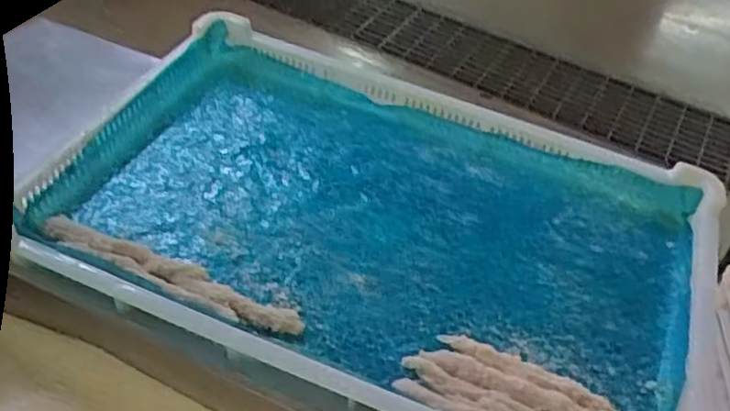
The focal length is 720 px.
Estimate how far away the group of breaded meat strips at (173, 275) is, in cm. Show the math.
Edges: (49, 217), (301, 334)
Physical size ~ 22.8 cm
Size in the image = sqrt((301 - 49)**2 + (334 - 217)**2) = 278 px
Depth = focal length * physical size / size in the image = 720 * 22.8 / 278 = 59.1 cm
